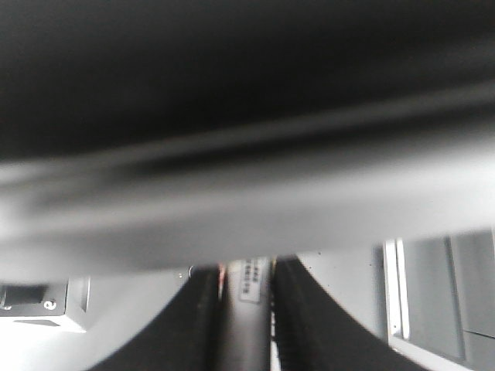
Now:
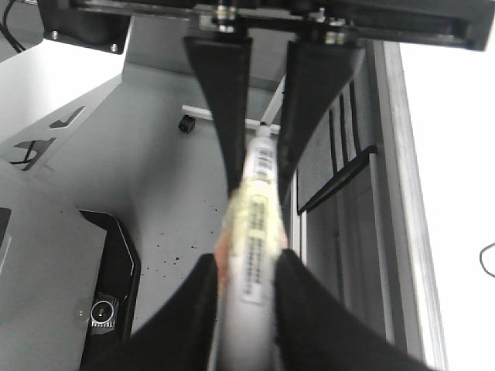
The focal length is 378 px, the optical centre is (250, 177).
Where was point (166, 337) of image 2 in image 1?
on the gripper
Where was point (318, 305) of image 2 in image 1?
on the gripper
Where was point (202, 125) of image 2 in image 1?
hidden
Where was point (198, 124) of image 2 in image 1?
hidden
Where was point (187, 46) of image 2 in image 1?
moved
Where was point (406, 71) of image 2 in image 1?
out of view
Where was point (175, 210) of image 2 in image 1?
hidden
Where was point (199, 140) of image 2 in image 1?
hidden
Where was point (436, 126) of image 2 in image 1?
out of view
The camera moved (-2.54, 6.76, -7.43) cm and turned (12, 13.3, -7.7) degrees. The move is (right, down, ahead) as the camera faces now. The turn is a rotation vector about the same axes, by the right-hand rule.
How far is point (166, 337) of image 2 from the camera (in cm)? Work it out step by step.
Match in image 1: it moves with the camera, so can't triangulate
Estimated depth ≈ 7.1 cm
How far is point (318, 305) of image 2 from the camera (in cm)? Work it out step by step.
Match in image 1: it moves with the camera, so can't triangulate
Estimated depth ≈ 8.2 cm
